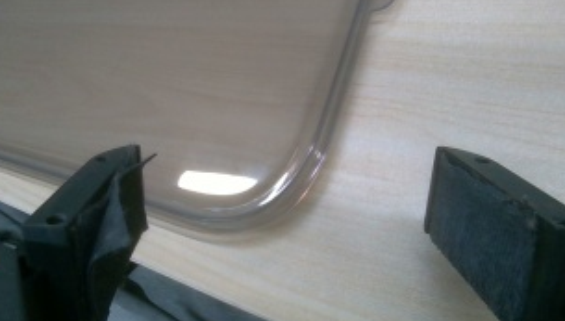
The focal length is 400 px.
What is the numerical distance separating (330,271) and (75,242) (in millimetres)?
87

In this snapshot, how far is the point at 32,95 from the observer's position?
0.728ft

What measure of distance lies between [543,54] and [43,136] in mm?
224

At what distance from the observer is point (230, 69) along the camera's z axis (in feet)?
0.58

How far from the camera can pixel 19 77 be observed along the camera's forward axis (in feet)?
0.77

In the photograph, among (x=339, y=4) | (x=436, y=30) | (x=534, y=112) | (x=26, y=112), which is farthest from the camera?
(x=26, y=112)

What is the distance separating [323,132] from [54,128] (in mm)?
146

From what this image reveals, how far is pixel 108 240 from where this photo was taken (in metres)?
0.07

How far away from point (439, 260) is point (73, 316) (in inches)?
3.90

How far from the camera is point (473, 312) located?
116 mm

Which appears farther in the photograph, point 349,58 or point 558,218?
point 349,58

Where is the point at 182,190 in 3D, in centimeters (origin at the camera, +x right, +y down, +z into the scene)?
(-4.1, 1.2, 16.1)

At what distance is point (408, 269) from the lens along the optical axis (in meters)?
0.12

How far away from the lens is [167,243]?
0.15m

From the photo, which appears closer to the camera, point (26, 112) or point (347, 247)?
point (347, 247)

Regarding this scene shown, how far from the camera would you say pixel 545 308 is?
70 millimetres

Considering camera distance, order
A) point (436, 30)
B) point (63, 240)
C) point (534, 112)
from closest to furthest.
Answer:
point (63, 240), point (534, 112), point (436, 30)

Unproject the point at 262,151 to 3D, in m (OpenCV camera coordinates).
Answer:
(-0.008, -0.004, 0.156)

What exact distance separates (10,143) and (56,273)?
0.19m

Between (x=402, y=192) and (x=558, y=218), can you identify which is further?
(x=402, y=192)

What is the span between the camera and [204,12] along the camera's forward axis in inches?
7.84

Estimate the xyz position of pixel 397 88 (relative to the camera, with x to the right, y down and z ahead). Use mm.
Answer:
(41, -26, 148)

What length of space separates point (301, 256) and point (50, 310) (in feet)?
0.28
